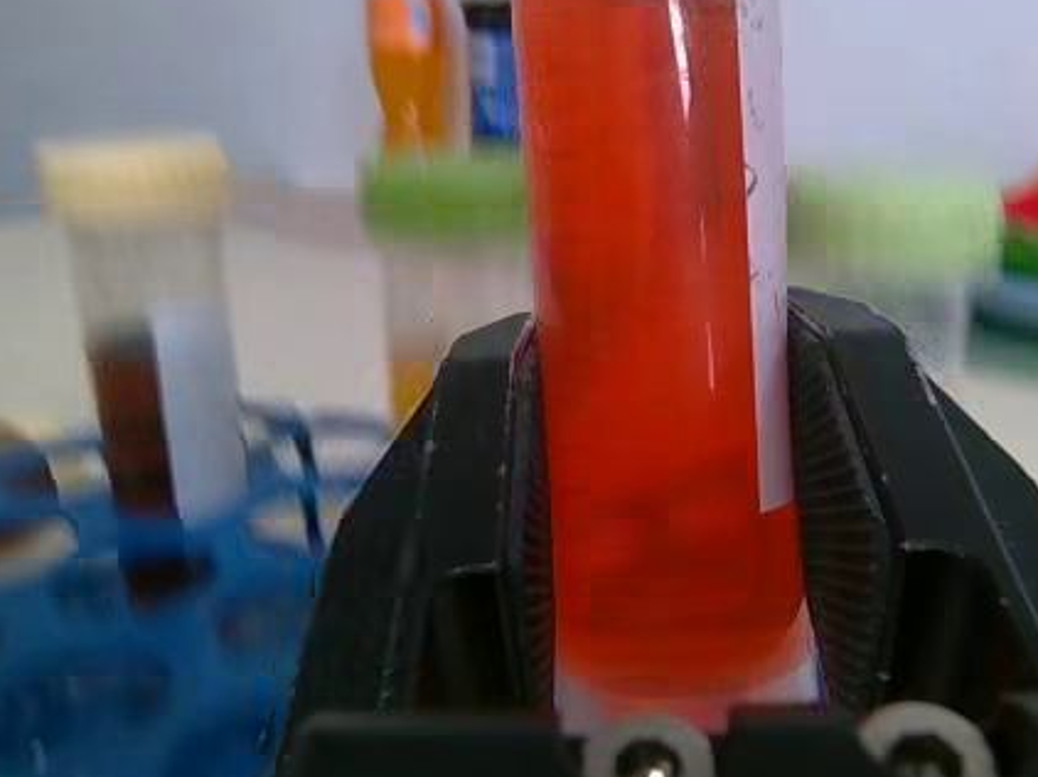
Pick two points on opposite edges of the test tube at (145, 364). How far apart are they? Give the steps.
Physical span ≈ 7.8 cm
Endpoints: (131, 141), (155, 516)
Span in the image = sqrt((155 - 131)^2 + (516 - 141)^2) = 376 px
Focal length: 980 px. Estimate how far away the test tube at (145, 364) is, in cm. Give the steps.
Distance = focal length * physical span / span in the image = 980 * 7.8 / 376 = 20.3 cm
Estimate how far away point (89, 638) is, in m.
0.162
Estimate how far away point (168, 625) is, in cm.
16.7
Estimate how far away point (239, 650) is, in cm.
16.1
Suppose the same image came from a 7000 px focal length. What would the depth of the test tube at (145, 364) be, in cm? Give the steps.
Distance = focal length * physical span / span in the image = 7000 * 7.8 / 376 = 145.2 cm
